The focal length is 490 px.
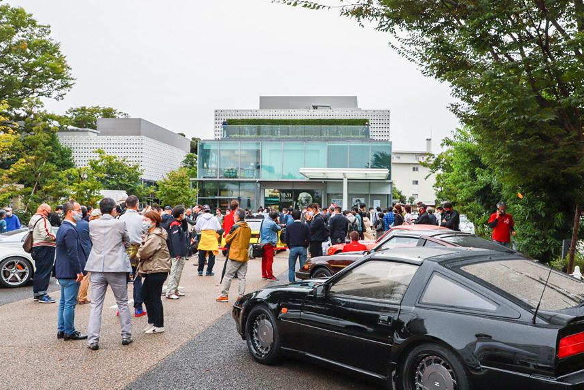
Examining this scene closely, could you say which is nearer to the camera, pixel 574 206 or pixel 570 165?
pixel 570 165

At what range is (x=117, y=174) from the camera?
5205 cm

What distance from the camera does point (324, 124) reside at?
174ft

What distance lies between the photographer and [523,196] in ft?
43.2

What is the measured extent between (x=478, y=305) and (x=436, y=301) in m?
0.35

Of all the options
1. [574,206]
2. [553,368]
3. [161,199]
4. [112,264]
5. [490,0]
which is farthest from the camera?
[161,199]

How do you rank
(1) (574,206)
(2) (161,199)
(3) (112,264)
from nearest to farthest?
1. (3) (112,264)
2. (1) (574,206)
3. (2) (161,199)

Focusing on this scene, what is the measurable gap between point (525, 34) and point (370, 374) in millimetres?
7159

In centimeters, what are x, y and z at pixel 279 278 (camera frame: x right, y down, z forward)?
(-29, 210, 1233)

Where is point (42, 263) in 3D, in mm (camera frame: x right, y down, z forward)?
(-4507, 1260, 9194)

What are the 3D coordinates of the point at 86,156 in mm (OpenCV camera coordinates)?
(-29627, -5496, 73547)

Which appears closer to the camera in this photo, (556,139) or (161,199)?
(556,139)

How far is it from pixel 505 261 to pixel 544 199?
8951mm

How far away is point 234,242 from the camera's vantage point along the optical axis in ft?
29.4

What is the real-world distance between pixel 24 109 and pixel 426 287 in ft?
137

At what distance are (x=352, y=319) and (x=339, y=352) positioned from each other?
1.19 feet

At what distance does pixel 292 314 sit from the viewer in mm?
4993

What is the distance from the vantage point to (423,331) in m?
3.70

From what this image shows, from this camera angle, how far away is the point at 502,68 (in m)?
7.88

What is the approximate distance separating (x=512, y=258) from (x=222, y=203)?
3929 cm

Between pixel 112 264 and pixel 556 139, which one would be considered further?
pixel 556 139

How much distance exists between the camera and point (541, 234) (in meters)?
12.8

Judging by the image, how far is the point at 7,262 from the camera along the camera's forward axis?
11.1m
